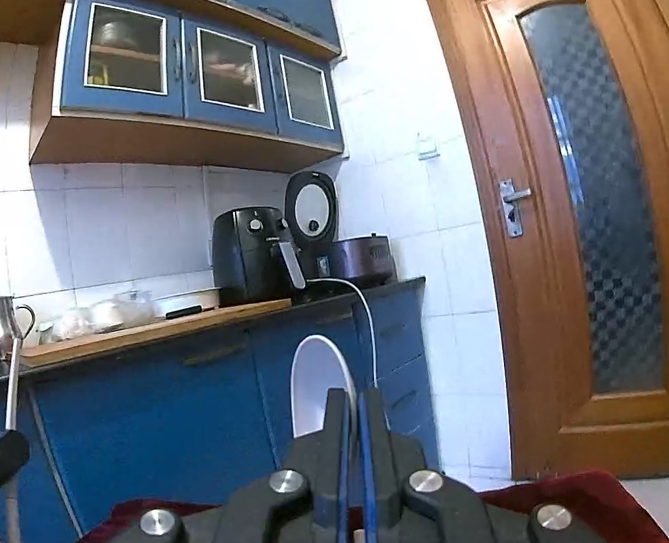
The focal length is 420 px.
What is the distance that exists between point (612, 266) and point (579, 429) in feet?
1.759

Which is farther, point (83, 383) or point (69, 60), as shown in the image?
point (69, 60)

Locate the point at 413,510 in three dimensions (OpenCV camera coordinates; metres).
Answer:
(0.016, 0.047, 0.072)

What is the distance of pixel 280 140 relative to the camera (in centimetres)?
133.1

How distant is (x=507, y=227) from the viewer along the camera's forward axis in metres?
1.238

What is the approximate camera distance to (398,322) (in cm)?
134.1

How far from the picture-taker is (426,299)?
57.58 inches

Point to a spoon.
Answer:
(316, 387)

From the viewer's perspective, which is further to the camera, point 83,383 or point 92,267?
point 92,267

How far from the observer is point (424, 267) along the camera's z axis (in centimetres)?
145.8

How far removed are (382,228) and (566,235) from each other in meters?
0.674

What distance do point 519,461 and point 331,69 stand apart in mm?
1689

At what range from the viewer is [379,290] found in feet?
4.093

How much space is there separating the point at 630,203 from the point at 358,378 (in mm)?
969

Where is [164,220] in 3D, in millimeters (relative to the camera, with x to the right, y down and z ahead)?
(-556, -172, 1281)

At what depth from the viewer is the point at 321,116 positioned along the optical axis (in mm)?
1514

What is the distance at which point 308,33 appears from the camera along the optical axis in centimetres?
139.7

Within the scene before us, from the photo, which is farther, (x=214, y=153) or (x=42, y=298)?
(x=214, y=153)
